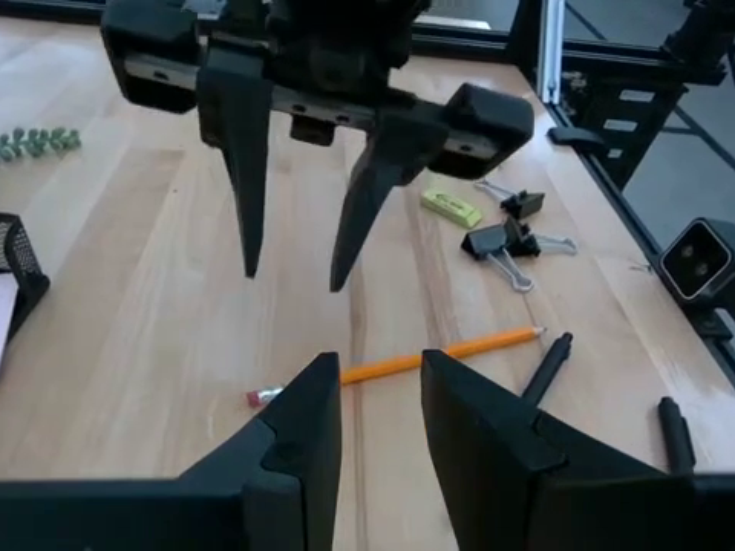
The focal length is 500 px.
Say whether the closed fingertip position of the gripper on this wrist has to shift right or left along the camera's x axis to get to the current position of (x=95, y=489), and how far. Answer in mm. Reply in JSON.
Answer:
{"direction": "left", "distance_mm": 21}

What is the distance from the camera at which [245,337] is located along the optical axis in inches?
11.15

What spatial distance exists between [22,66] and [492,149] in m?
0.520

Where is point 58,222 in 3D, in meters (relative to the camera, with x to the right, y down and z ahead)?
(-0.216, -0.037, 0.330)

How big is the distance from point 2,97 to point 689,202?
7.913 feet

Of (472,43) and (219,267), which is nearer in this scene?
(219,267)

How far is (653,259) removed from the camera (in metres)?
0.390

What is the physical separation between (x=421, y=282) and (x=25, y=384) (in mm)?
239

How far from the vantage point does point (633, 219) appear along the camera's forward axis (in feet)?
1.429

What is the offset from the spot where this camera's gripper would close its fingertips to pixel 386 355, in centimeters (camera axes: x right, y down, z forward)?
(0.9, 2.7, 17.9)

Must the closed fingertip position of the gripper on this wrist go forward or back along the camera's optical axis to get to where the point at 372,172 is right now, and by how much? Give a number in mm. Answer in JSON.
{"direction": "forward", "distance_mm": 101}

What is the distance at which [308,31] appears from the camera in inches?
7.96

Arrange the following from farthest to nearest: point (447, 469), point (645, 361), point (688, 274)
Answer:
point (688, 274) → point (645, 361) → point (447, 469)

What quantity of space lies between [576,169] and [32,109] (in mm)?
511

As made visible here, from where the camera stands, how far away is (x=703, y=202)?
85.65 inches

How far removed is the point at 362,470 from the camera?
0.776 feet

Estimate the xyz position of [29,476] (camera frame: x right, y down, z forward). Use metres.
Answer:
(-0.152, 0.091, 0.209)

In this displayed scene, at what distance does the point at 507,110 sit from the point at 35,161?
36.4 centimetres

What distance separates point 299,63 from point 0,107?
1.270 feet

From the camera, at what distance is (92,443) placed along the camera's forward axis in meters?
0.224

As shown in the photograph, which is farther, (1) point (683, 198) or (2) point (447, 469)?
(1) point (683, 198)

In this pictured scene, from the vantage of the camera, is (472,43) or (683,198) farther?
(683,198)

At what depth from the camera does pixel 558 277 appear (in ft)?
1.189

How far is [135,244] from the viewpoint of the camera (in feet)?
1.070

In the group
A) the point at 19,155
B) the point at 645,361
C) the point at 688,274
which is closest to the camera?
the point at 645,361

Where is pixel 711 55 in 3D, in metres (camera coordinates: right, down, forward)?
(0.445, -0.286, 0.677)

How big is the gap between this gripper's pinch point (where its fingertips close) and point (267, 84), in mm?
134
